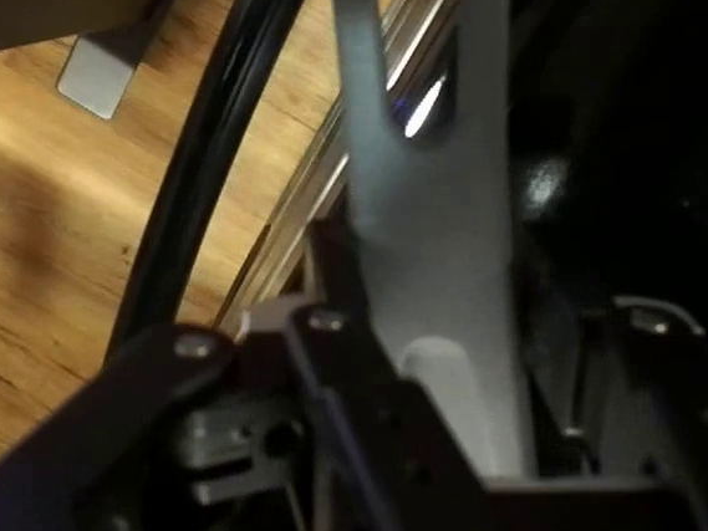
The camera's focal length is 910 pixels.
Could you work out the distance between point x=24, y=151 and the oven bar @ x=233, y=95 (cm)?
Answer:
Roughly 94.5 cm
Tell me how far into the scene point x=113, y=57 sits, measured from the camera. I need it in cm.
Answer:
Roughly 107.3 cm
What distance is there between the looped handle @ x=428, y=207 and point x=37, y=153 (cm)?
Answer:
Roughly 111.0 cm
Tell me the distance from the viewpoint to the oven bar @ x=233, y=95. I need it in cm.
Answer:
Roughly 32.9 cm
Between point x=424, y=19 and point x=113, y=57, what's the distance (cm)?
Answer:
Roughly 89.7 cm
So how far away from us is the looped handle @ x=428, y=207 in this picture (cm)?
Answer:
Roughly 17.0 cm
Which one is closer up, point x=424, y=19 or point x=553, y=401?
Answer:
Point x=553, y=401
I want to know how far point x=24, y=151 is from the camera. I need it in cm.
Answer:
Roughly 118.2 cm
